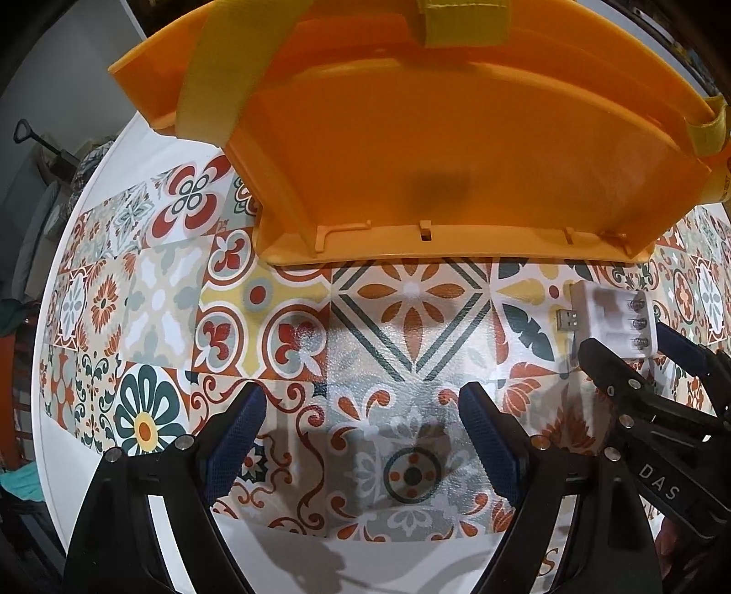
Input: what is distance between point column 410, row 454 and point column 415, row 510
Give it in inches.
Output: About 1.3 inches
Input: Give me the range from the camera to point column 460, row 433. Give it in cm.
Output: About 13.0 centimetres
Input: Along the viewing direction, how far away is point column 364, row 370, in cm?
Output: About 14.4 centimetres
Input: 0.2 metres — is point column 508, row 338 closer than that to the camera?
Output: Yes
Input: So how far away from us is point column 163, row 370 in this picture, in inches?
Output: About 6.2 inches
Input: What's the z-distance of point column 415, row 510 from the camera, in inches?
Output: About 4.7 inches
